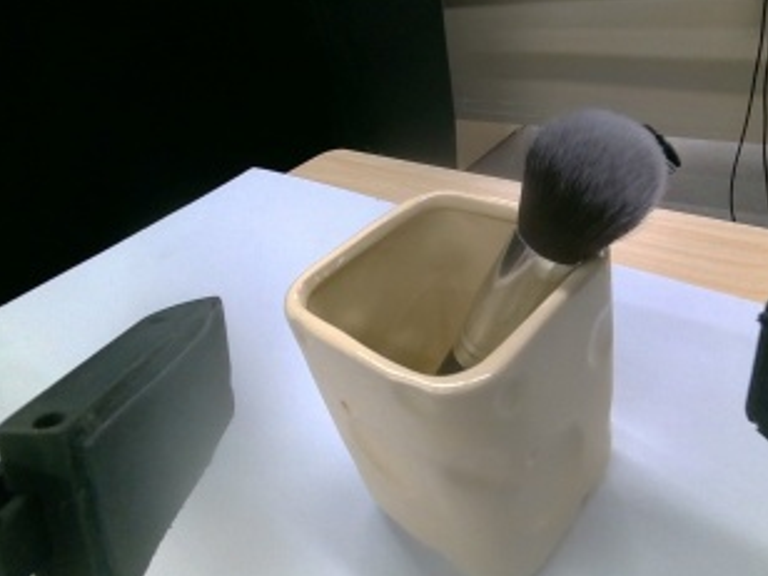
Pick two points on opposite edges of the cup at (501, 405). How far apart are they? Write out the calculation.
True size ~ 12.9 cm
Edges: (405, 203), (562, 534)
Size in pixels = sqrt((562 - 405)**2 + (534 - 203)**2) = 366 px
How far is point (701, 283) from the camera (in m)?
0.324
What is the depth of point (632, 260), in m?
0.354
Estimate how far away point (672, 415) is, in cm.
23.2
